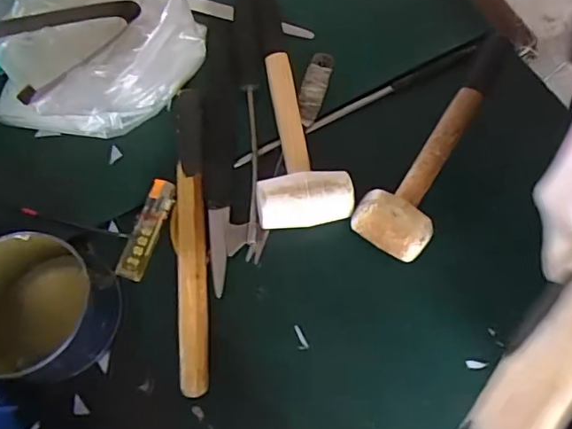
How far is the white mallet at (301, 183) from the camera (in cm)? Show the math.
Edges: (283, 51), (283, 229)
True span ≈ 16.1 cm
Span in the image = 229 - 51 = 178 px
Focal length ≈ 540 px
Depth = focal length * true span / span in the image = 540 * 16.1 / 178 = 48.8 cm
